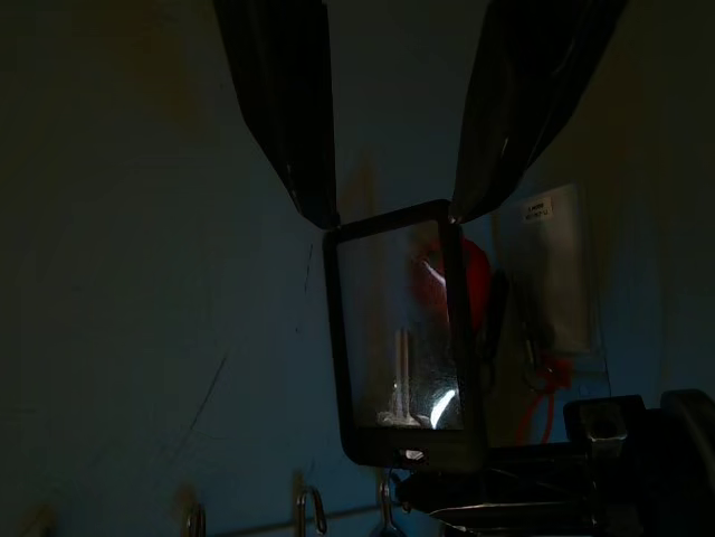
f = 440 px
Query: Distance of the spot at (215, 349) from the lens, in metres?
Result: 0.18
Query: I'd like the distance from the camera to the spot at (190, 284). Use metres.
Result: 0.18
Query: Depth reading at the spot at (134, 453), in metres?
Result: 0.16
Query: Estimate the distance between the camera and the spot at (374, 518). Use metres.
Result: 0.19
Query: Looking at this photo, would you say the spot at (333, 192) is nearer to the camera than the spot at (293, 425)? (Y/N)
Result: Y
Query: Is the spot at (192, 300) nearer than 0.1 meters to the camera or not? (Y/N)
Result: N
